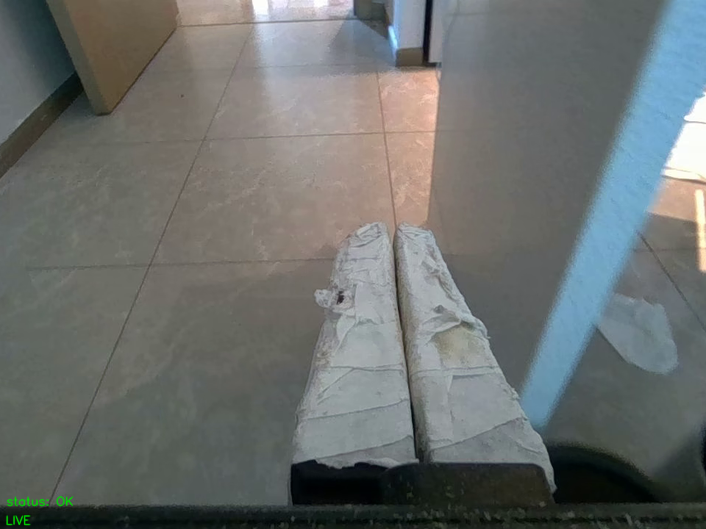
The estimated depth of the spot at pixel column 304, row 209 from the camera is 1.30 m.
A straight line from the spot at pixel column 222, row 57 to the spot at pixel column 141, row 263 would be 1.36 m long.
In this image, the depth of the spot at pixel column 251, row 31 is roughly 2.40 m.
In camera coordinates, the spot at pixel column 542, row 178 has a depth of 0.39 m.
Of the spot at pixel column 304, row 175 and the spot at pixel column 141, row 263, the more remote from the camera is the spot at pixel column 304, row 175.
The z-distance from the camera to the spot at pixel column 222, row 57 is 2.14 m.
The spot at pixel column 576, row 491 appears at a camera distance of 0.50 m.
